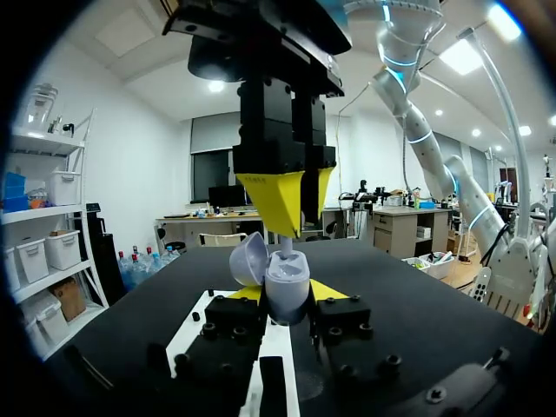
[INFO] farther from lens, point <321, 291> or point <383, 161>: Point <383, 161>
[INFO] point <304, 332> distance from lens: 21 cm
[INFO] which nearer point <368, 288> or point <161, 199>: Point <368, 288>
